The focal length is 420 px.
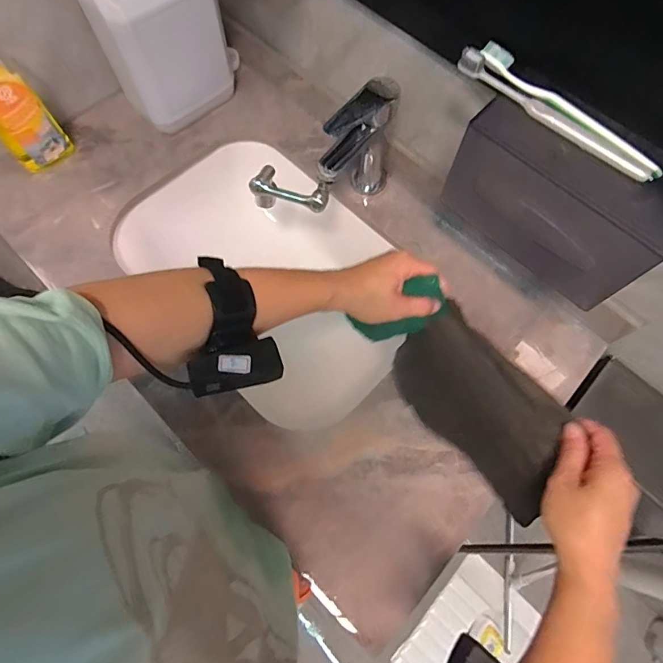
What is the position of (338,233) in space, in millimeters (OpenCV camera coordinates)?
(12, -176, 743)

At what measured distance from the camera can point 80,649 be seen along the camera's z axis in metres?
0.186

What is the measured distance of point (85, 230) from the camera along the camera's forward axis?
615 mm

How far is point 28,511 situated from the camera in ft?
0.693

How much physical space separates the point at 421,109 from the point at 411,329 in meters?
0.293

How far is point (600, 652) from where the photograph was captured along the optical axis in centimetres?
27.5

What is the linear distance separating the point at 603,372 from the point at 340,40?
1.855 ft

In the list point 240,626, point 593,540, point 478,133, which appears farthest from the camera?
point 478,133

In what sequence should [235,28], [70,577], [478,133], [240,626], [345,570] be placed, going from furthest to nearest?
[235,28] > [345,570] > [478,133] > [240,626] > [70,577]

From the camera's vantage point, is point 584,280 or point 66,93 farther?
point 66,93

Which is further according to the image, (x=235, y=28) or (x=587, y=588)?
(x=235, y=28)

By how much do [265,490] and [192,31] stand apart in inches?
23.33

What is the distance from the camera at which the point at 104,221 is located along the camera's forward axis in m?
0.618

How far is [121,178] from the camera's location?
62.6 centimetres

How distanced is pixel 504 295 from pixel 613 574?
1.121 ft

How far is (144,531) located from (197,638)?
65 mm

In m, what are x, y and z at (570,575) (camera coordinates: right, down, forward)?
(0.169, 0.172, 0.304)

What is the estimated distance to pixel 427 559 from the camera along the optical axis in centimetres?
45.3

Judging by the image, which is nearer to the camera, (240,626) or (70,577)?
(70,577)

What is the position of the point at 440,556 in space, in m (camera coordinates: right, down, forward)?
(0.116, 0.237, 0.458)

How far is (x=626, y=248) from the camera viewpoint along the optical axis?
33.4 centimetres

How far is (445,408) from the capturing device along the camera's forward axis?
0.472 m

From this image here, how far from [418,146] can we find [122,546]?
54.1 cm
